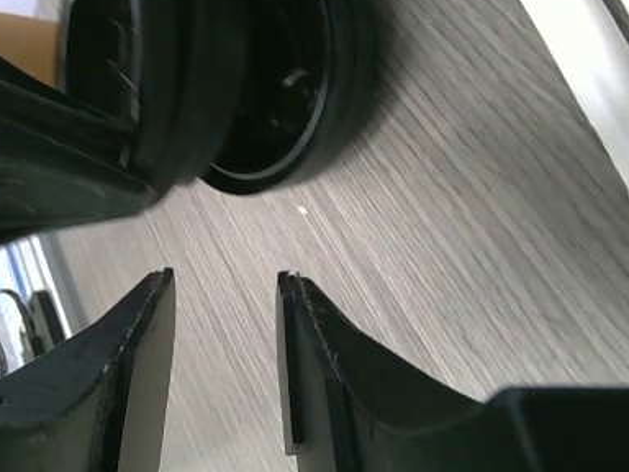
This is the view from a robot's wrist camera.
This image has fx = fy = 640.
### How far is the spot at pixel (564, 200) from me, looking through this camera? Report lengths in m. Return JSON.
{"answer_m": 0.16}

### The spot at pixel (48, 28) further away than the lids at (203, 48)? Return JSON.
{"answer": true}

### From the camera's point of view, which is nearer: the spot at pixel (120, 320) or the spot at pixel (516, 125)? Return JSON.
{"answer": "spot at pixel (120, 320)"}

### which one is more distant the spot at pixel (203, 297) or the spot at pixel (475, 390)
Return JSON.
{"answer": "spot at pixel (203, 297)"}

### From this vantage point, how far off is the spot at pixel (140, 0)? Report lengths in m. Return JSON.
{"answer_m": 0.15}

### Tell me the distance between the lids at (203, 48) and the spot at pixel (564, 200). Report lengths in m. Return JSON.
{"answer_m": 0.10}

